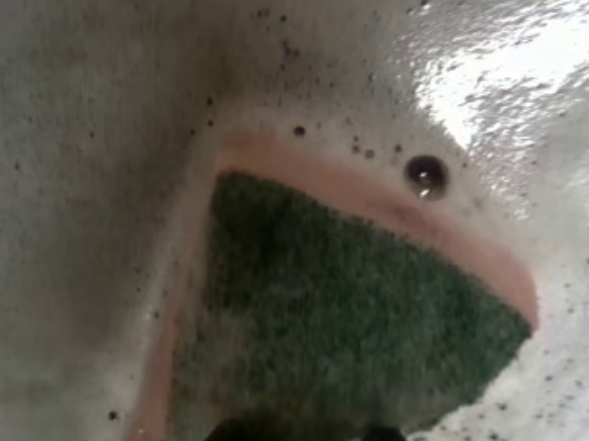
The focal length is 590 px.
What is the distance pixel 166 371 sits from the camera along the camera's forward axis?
10.2 cm

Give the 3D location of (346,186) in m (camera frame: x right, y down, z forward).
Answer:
(0.009, -0.005, 0.095)

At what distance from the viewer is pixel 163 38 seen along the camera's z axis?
0.095 meters

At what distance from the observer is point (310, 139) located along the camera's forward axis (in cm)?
9.4

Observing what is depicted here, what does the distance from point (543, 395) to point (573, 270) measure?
2.4 centimetres

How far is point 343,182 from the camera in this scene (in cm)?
9.5

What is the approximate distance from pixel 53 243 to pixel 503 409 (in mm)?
86

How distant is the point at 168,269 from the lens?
101mm

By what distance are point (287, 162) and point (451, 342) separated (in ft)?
0.135

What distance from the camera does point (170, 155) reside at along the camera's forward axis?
3.88 inches

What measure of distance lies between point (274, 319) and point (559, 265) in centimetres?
5.0

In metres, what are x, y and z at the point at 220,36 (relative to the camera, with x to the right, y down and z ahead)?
(-0.012, -0.029, 0.094)

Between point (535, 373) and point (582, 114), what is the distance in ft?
0.151

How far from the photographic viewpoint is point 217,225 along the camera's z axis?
9.8cm

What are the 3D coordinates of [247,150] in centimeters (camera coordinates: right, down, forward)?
(-0.7, -1.1, 9.5)

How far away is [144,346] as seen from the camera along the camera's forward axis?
4.13 inches

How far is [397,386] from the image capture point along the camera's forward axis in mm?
99

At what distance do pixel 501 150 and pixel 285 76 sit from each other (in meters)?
0.037
